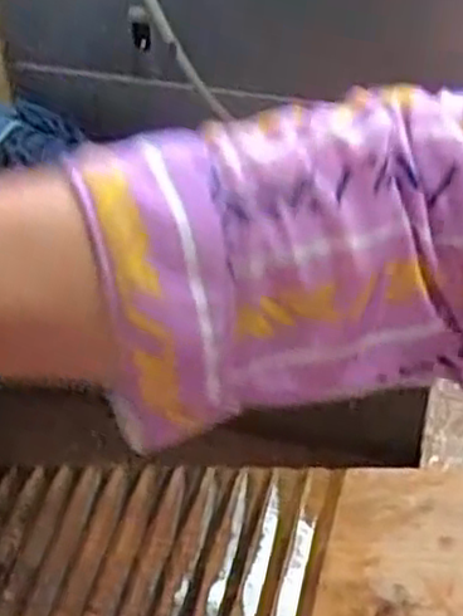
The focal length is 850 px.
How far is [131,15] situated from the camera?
57.7 centimetres

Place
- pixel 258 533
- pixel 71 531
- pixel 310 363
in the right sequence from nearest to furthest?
pixel 310 363
pixel 258 533
pixel 71 531

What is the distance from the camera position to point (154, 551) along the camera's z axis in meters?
0.529

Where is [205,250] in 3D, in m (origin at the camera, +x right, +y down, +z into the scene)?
(-0.007, -0.015, 0.228)

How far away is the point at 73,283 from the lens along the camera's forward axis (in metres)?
0.218

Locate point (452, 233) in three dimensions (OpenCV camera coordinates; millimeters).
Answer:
(62, -21, 244)

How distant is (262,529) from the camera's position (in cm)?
50.0

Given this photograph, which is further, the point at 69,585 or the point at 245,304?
the point at 69,585

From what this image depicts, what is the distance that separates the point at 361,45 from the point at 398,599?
0.354m

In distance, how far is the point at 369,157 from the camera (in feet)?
0.794

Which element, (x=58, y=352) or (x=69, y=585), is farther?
(x=69, y=585)

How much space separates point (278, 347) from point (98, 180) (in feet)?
0.224

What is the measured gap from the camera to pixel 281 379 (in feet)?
0.821

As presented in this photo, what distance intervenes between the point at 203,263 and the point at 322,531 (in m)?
0.300

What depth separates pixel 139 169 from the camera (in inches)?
9.07

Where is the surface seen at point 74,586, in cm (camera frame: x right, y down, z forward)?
(-10.0, 17.9, 53.7)

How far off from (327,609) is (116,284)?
0.974 feet

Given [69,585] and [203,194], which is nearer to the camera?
[203,194]

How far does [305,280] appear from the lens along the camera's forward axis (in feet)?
0.785

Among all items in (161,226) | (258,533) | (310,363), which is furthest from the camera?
(258,533)

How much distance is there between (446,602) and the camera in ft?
1.418

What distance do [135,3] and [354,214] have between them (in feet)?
1.264

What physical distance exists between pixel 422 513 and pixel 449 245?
0.265 meters
